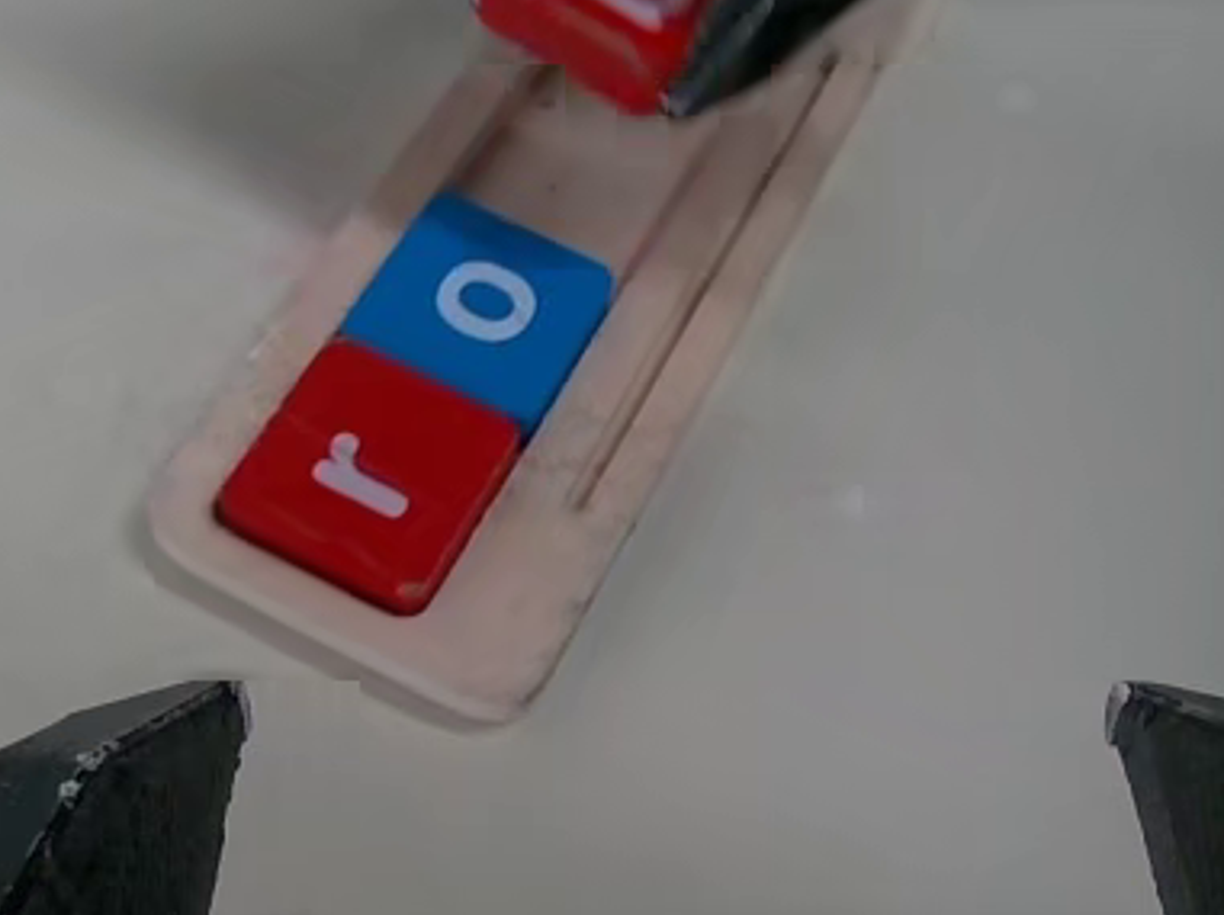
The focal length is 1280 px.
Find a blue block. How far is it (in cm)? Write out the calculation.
Location: (477, 300)
Edges: (389, 253), (577, 359)
Apparent span = √((577 − 389)² + (359 − 253)²) = 216 px
Actual span ≈ 3.3 cm
Depth = focal length × actual span ÷ apparent span = 1280 × 3.3 ÷ 216 = 19.6 cm
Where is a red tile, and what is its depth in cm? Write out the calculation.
Location: (377, 467)
Edges: (270, 422), (473, 528)
Apparent span = √((473 − 270)² + (528 − 422)²) = 229 px
Actual span ≈ 3.2 cm
Depth = focal length × actual span ÷ apparent span = 1280 × 3.2 ÷ 229 = 17.9 cm
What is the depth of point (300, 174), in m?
0.202
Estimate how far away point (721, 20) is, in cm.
16.4
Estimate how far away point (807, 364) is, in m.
0.199
